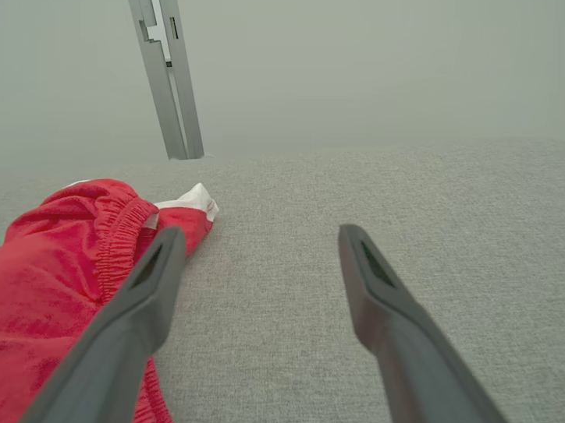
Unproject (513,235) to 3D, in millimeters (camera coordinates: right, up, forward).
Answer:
(169, -18, 298)

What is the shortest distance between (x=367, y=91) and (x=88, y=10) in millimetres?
510

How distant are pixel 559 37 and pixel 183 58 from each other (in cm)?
64.1

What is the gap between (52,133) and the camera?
74.1 centimetres

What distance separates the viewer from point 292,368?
211mm

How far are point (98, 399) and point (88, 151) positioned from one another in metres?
0.810

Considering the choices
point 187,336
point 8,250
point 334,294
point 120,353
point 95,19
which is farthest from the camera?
point 95,19

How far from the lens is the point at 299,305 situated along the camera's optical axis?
9.68 inches

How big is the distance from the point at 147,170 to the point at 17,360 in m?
0.320

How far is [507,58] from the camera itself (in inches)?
27.16

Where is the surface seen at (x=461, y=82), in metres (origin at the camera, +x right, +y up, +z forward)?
(0.316, 0.230, 0.709)

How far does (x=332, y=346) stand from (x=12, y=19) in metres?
0.769

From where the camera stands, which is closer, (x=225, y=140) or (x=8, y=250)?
(x=8, y=250)

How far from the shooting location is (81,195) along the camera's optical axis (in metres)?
0.238

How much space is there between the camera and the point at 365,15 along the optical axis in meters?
0.646

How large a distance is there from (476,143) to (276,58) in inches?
14.66

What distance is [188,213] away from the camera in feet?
0.921

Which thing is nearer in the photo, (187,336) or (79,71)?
(187,336)

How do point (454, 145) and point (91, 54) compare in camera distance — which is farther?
point (91, 54)

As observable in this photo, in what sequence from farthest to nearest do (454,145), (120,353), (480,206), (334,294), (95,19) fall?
(95,19) > (454,145) > (480,206) > (334,294) > (120,353)

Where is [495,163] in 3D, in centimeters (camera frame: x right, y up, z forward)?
(21.2, 4.8, 40.4)

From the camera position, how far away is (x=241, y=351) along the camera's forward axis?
220mm

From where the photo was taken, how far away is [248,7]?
634mm
